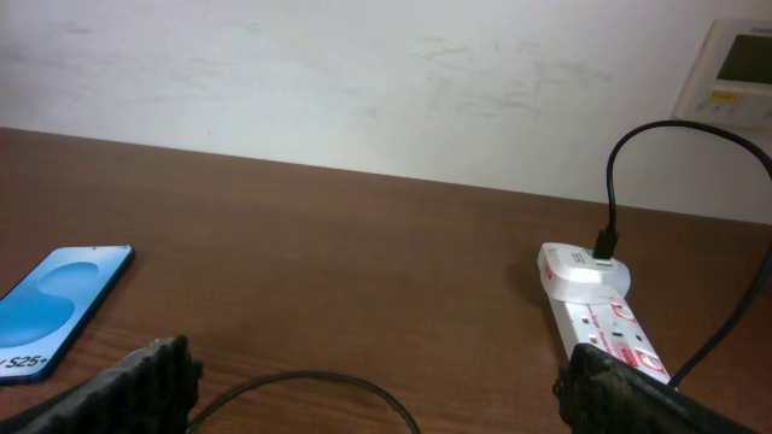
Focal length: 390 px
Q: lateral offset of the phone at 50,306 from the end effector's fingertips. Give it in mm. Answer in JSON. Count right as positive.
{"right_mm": -274}
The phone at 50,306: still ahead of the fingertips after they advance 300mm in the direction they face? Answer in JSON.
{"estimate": false}
